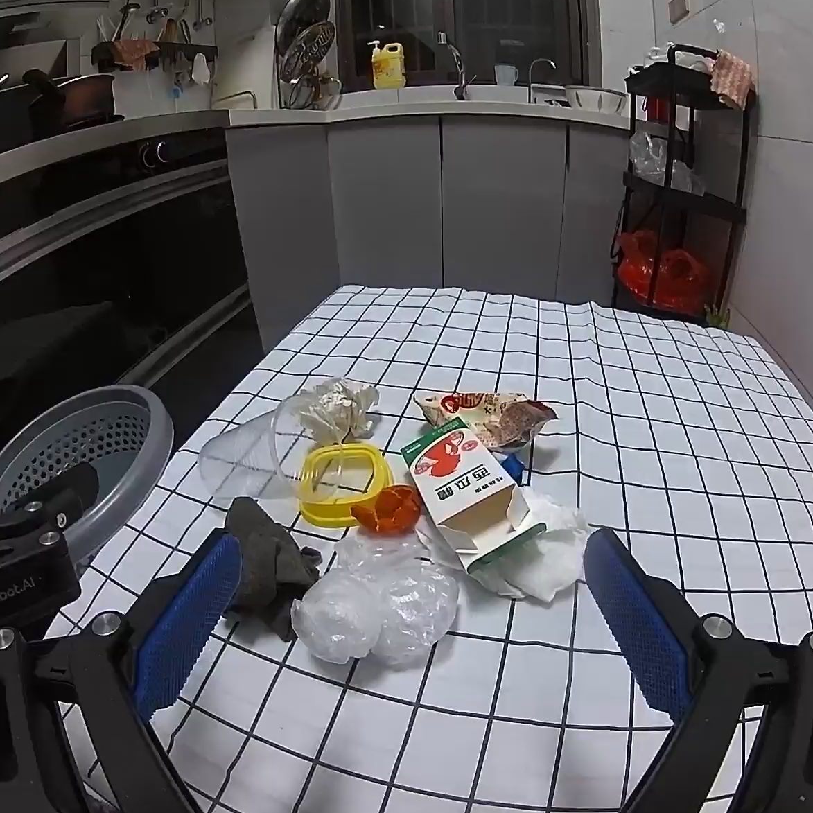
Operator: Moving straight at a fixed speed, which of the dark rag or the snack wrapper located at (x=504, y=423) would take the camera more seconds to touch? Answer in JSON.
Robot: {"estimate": "the snack wrapper"}
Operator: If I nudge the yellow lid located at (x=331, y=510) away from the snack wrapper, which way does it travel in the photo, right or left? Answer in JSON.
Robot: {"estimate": "left"}
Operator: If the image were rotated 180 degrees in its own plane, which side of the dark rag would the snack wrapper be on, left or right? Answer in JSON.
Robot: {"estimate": "left"}
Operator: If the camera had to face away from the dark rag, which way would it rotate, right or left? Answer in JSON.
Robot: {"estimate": "right"}
